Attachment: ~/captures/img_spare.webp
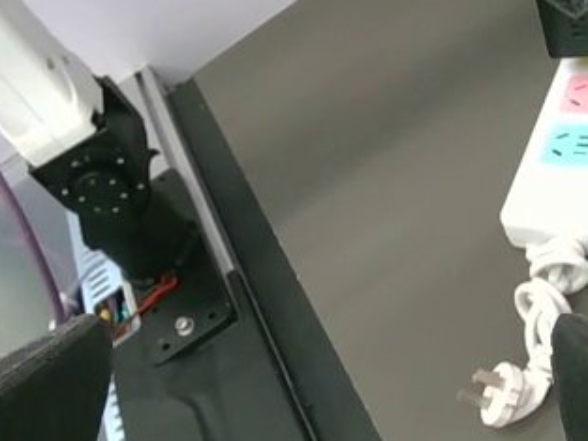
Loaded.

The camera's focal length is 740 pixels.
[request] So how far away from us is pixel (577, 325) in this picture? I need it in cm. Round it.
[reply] The camera is 13 centimeters from pixel (577, 325).
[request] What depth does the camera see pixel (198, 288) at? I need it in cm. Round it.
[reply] Close to 55 centimeters.
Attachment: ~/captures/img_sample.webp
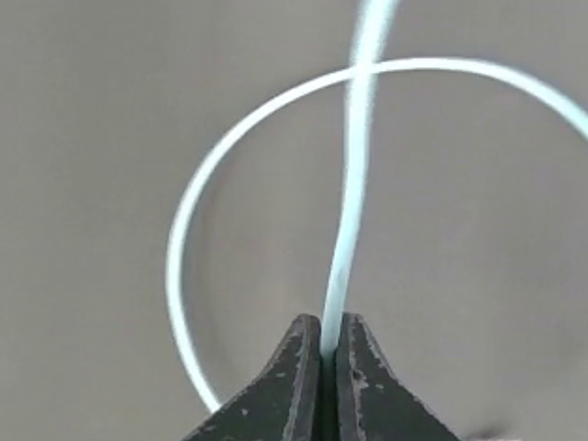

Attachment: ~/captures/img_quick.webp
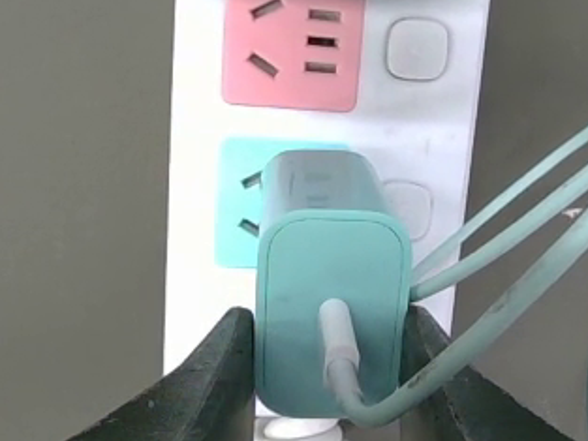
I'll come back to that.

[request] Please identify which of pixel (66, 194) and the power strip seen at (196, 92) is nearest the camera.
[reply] Looks like the power strip seen at (196, 92).
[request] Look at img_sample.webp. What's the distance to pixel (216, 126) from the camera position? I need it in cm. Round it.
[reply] About 24 centimeters.
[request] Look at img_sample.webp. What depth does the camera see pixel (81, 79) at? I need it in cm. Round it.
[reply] 24 centimeters.
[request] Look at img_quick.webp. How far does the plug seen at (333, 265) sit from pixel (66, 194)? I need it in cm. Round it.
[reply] It comes to 11 centimeters.
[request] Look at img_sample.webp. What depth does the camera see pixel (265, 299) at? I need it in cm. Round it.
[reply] 24 centimeters, roughly.
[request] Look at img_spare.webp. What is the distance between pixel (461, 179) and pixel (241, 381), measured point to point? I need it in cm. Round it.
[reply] About 20 centimeters, straight-line.
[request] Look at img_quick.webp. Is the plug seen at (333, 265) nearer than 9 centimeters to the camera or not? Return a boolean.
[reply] False
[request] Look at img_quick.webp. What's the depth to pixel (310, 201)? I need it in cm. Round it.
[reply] Looks like 13 centimeters.
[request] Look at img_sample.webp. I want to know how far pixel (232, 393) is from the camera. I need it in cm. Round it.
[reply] That's 24 centimeters.
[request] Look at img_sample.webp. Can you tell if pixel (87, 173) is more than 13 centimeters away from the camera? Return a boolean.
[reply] True
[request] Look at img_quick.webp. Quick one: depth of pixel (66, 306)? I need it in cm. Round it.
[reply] Estimated at 22 centimeters.
